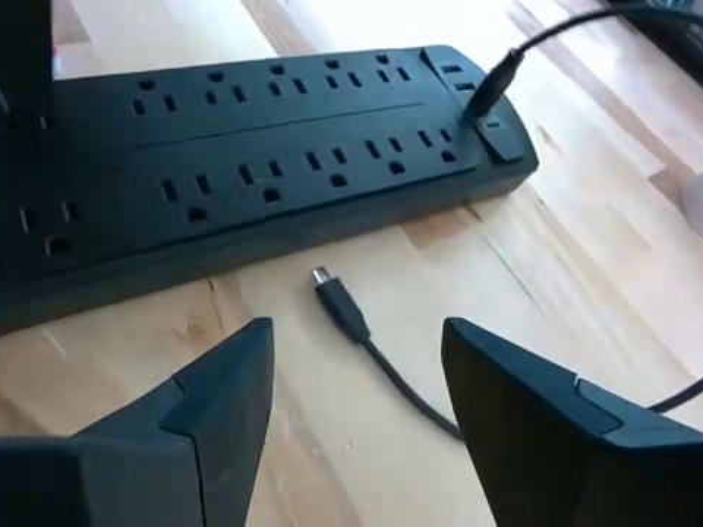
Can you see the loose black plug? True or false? true
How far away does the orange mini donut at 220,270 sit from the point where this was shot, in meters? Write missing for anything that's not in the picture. missing
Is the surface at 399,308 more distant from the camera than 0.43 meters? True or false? false
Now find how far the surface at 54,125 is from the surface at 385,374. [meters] approx. 0.166 meters
